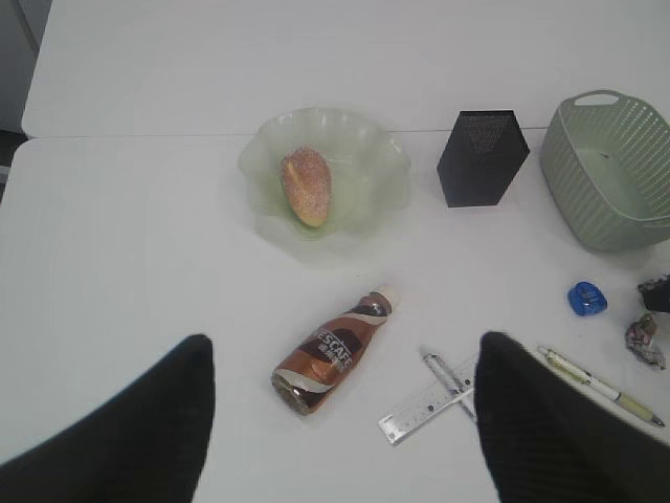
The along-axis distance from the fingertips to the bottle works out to 324 mm.
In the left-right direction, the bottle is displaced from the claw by 21 mm left.
